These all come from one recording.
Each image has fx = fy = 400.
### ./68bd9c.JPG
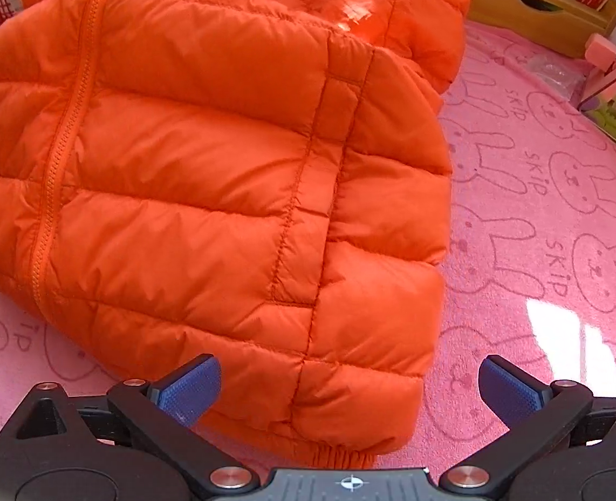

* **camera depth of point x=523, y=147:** 35.5 centimetres.
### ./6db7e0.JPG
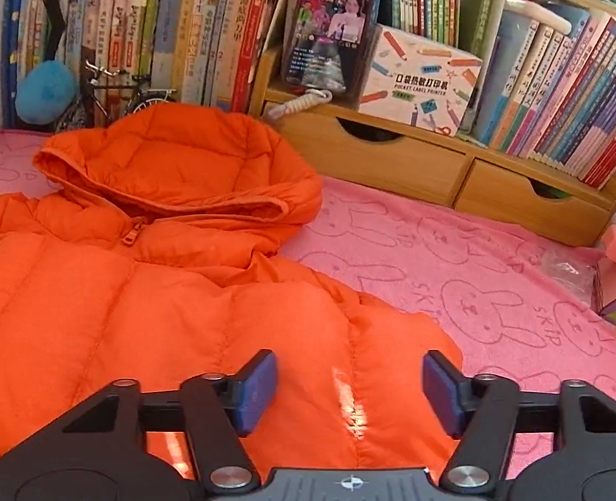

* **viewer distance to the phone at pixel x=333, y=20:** 37.7 centimetres.
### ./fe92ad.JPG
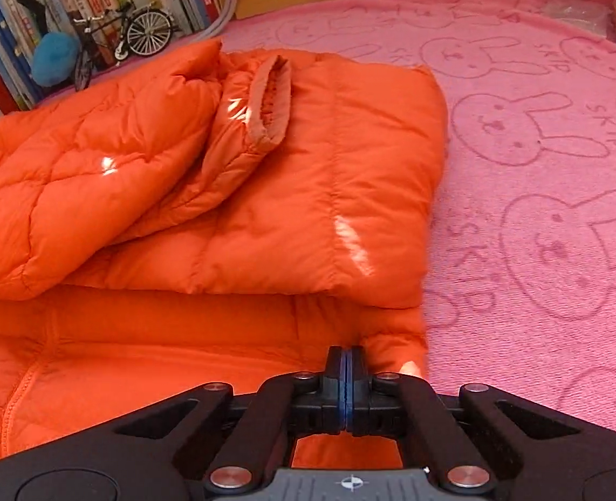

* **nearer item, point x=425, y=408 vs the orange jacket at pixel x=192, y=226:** Point x=425, y=408.
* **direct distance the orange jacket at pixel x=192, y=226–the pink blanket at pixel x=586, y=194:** 21.8 centimetres.
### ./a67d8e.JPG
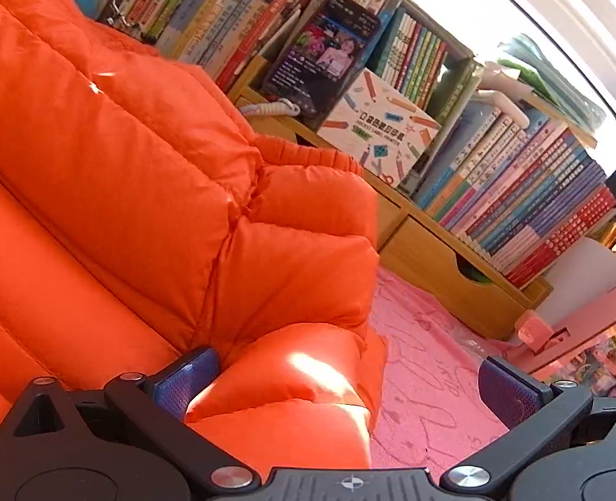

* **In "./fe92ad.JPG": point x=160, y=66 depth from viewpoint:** 21.8 centimetres.
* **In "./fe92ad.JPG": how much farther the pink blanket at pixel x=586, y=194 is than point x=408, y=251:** 3.5 centimetres.
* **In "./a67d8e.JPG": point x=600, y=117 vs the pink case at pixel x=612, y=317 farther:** Point x=600, y=117.
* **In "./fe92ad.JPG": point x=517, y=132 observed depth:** 23.2 centimetres.
